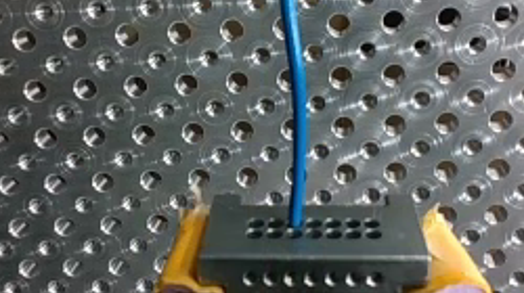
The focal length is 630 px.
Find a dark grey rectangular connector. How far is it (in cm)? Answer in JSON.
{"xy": [355, 254], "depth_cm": 11.7}
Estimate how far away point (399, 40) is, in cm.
23.4
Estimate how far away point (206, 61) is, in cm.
24.3
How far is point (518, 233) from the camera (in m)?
0.261
